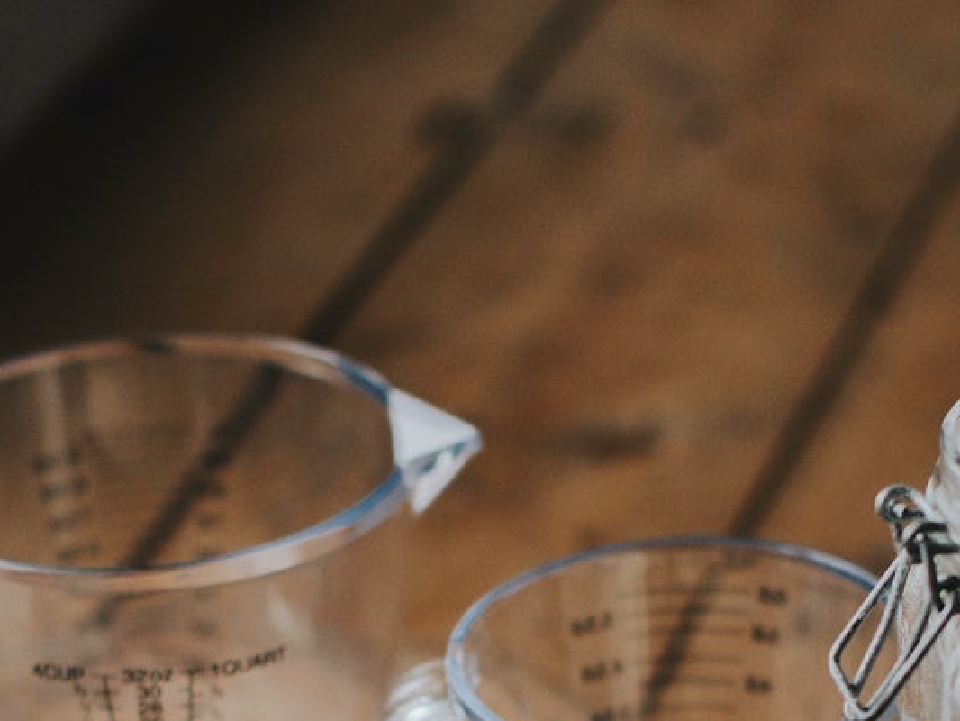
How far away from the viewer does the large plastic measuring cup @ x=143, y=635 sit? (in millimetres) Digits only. 1114
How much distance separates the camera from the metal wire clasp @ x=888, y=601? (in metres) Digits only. 0.913
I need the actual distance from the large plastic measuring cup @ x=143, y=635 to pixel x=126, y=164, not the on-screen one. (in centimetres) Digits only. 45.6
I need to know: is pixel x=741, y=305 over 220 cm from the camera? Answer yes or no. no
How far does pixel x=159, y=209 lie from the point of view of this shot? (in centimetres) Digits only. 148.9
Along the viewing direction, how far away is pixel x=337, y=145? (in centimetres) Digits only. 153.1
